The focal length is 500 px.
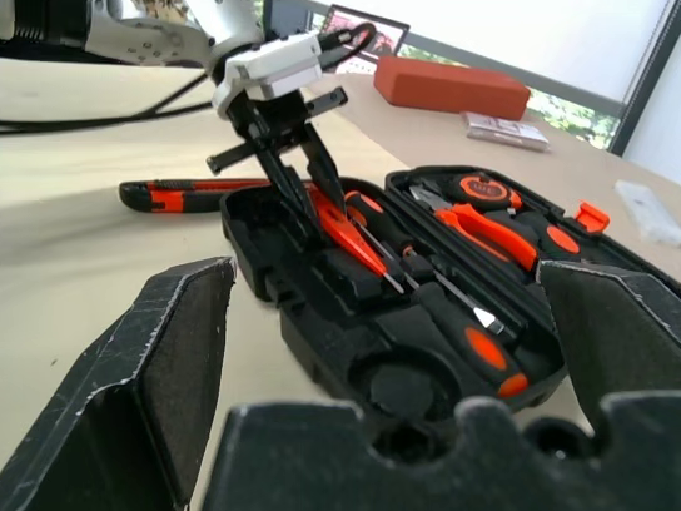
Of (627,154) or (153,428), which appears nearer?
(153,428)

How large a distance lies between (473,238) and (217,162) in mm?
195

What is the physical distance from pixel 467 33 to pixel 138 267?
0.902m

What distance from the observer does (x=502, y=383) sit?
25.0cm

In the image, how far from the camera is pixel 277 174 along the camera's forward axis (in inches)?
13.58

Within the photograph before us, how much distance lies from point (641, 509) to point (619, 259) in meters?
0.389

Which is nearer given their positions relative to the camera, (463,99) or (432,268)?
(432,268)

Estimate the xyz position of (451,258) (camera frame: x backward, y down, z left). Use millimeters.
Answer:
(-345, 2, -78)

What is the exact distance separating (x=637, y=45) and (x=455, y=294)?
70.8 centimetres

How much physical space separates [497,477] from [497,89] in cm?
79.8

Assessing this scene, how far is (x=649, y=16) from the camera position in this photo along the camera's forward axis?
0.758m

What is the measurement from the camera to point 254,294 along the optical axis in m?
0.319

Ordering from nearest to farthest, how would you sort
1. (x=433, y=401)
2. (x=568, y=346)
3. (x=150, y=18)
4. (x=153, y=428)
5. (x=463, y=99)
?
(x=153, y=428)
(x=568, y=346)
(x=433, y=401)
(x=150, y=18)
(x=463, y=99)

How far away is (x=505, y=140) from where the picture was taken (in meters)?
0.693

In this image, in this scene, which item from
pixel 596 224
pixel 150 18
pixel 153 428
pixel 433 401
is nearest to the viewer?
pixel 153 428

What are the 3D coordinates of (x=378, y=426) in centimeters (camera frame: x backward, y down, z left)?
(-4.9, 1.7, -0.4)

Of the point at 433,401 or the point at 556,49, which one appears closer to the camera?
the point at 433,401

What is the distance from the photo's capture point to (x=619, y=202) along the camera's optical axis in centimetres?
58.1

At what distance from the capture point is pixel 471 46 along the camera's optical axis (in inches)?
39.02

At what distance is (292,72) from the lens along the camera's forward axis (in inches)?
11.24

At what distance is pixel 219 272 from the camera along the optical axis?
0.095 metres

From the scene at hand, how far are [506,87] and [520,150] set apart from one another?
5.15 inches

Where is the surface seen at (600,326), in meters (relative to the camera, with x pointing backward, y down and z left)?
(-0.079, 0.012, -0.043)
